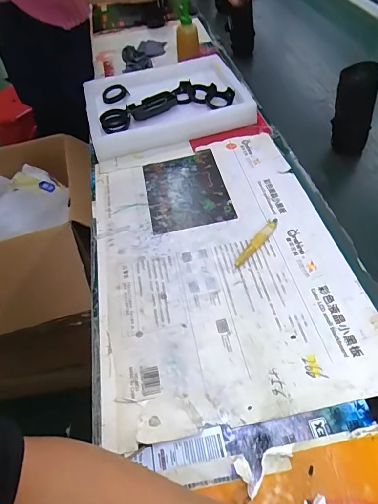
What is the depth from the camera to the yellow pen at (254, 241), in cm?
58.1
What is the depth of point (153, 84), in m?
0.839
